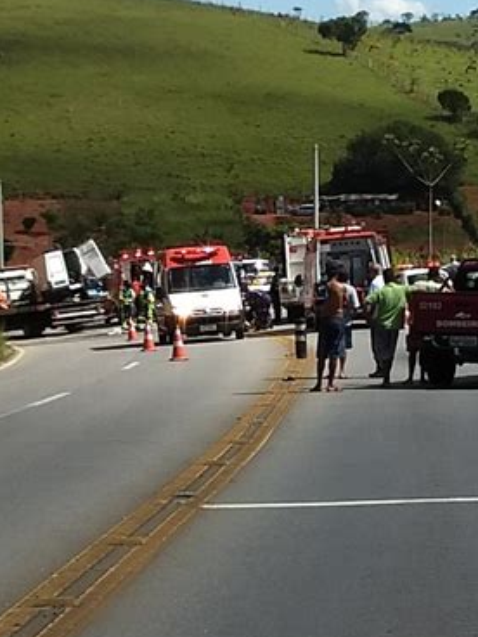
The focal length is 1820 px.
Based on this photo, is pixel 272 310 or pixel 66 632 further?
pixel 272 310

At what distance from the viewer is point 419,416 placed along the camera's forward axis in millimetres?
21295

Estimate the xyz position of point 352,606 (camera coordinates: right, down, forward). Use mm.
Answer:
(603, 1533, 9702)

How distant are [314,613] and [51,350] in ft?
115

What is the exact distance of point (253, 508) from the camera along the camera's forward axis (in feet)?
44.8

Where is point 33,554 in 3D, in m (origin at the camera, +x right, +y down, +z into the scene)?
(-1.31, 1.51, 11.66)

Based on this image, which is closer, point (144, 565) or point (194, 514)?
point (144, 565)

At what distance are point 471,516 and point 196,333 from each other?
32900mm

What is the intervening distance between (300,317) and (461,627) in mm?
24736

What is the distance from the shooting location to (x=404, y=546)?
11.7 meters

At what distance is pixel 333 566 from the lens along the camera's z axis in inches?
431

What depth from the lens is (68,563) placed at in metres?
11.2

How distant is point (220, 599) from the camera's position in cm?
997

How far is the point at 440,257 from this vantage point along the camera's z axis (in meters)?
77.8

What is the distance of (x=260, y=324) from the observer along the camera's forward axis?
5191 cm

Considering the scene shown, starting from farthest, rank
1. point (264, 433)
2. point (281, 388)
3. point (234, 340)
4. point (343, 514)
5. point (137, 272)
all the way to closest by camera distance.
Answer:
point (137, 272), point (234, 340), point (281, 388), point (264, 433), point (343, 514)

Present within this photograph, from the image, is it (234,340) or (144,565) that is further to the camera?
(234,340)

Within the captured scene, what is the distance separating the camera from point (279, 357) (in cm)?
3607

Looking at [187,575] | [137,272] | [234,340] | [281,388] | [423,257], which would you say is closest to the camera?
[187,575]

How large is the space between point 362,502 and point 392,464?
253 centimetres

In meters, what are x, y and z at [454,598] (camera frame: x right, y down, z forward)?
(1.17, 1.51, 9.87)

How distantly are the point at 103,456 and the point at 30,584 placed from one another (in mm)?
7175

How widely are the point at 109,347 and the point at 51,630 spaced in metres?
35.7
